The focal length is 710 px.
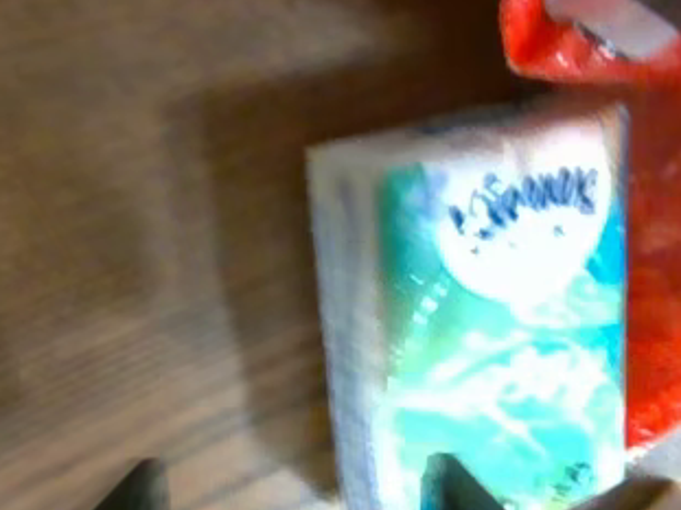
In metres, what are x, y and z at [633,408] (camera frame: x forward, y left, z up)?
(0.152, -0.061, -0.032)

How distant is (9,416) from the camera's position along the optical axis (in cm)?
10.3

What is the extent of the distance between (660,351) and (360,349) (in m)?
0.067

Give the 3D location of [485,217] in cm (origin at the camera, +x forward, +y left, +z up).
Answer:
(10.5, -2.1, 0.5)

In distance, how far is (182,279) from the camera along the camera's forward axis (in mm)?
112

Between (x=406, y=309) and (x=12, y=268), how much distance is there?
0.057 metres

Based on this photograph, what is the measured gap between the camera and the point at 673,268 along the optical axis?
0.134 m

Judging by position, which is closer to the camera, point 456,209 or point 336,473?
point 456,209

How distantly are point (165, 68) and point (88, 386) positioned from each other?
0.050 meters

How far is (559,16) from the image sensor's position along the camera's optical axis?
87 mm

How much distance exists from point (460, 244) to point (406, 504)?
0.045 meters

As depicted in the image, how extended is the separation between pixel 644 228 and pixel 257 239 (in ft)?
0.237

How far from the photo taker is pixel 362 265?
0.107m

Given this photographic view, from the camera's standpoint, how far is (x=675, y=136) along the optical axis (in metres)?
0.124

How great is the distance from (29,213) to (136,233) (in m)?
0.016

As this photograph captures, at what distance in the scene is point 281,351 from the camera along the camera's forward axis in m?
0.125

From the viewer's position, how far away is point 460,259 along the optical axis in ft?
0.345

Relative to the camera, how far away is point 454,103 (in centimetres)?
13.1

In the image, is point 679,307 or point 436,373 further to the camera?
point 679,307

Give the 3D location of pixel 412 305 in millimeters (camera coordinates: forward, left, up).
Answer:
(105, -10, -7)
